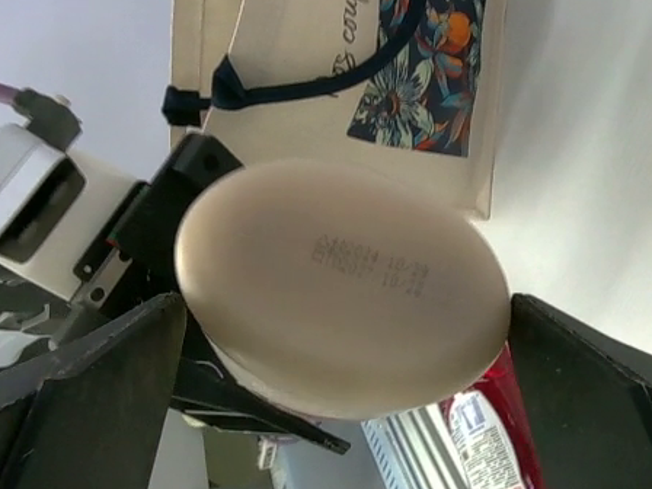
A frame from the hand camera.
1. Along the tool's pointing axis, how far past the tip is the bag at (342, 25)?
Approx. 27.8 cm.
